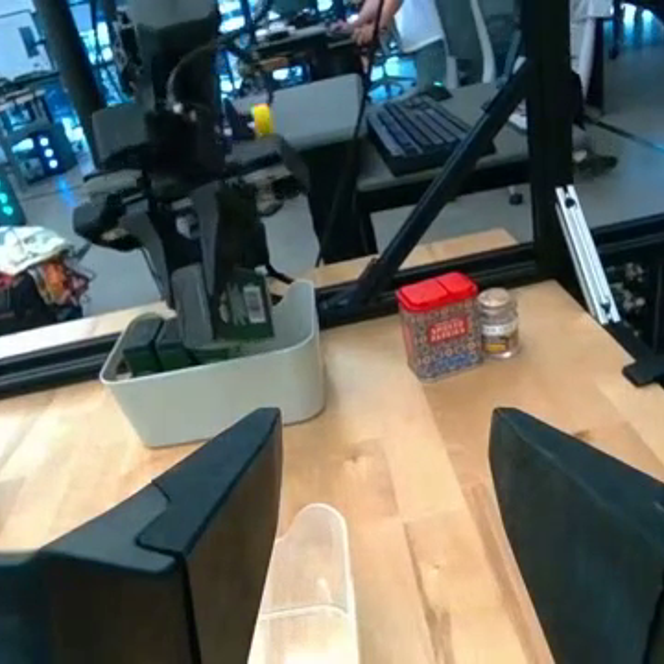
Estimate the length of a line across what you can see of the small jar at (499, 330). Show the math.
True span ≈ 6.4 cm
Opposite edges: (496, 288), (501, 356)
Apparent span = √((501 − 496)² + (356 − 288)²) = 68 px
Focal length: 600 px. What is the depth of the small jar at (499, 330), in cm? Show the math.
Depth = focal length × true span ÷ apparent span = 600 × 6.4 ÷ 68 = 56.5 cm
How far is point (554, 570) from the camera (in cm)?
8.5
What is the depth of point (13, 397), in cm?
69.4
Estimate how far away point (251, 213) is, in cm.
45.1
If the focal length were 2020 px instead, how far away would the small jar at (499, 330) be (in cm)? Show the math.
Depth = focal length × true span ÷ apparent span = 2020 × 6.4 ÷ 68 = 190.1 cm
